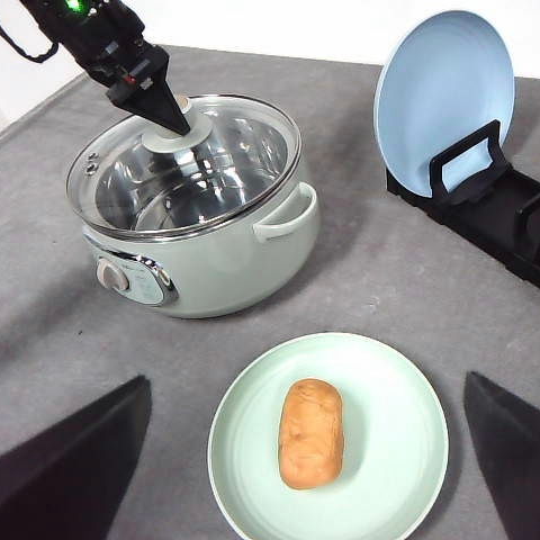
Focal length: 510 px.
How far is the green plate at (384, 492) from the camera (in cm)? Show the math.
Actual size: about 20.0 cm
Edges: (209, 436), (447, 436)
Size in the image = 447 - 209 = 238 px
Distance = focal length * actual size / size in the image = 510 * 20.0 / 238 = 42.9 cm
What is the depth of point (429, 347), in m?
0.49
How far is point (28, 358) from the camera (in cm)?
56.3
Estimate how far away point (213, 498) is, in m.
0.43
